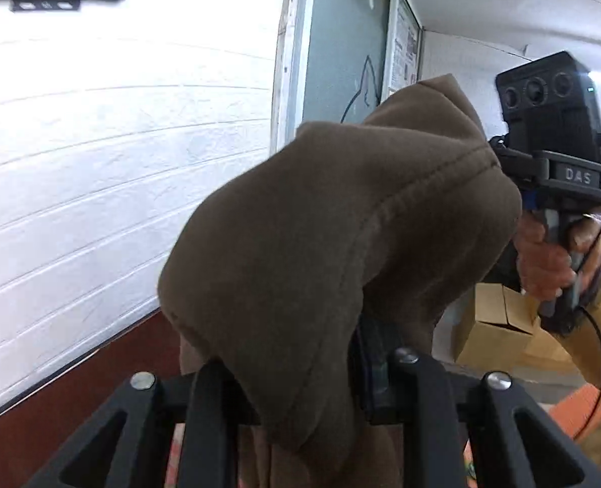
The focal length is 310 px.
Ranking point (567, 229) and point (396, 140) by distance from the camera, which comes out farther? That's point (567, 229).
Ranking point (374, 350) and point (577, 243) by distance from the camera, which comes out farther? That's point (577, 243).
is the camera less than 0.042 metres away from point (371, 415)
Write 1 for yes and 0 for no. 0
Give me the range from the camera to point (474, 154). The depth is 0.082 metres.
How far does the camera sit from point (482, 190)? About 0.082 metres from the camera.
